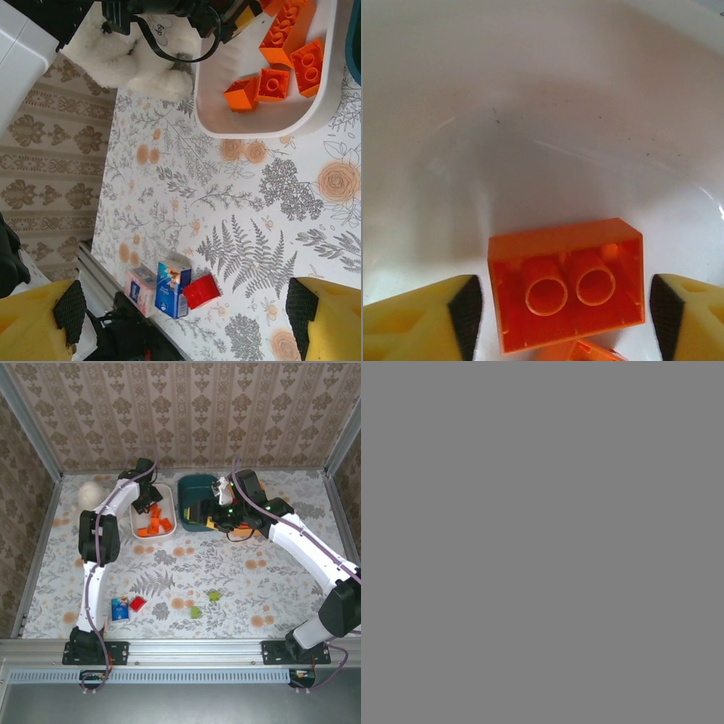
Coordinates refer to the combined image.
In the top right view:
claw tip to the orange brick at (569, 289) distance (cm)	0.2
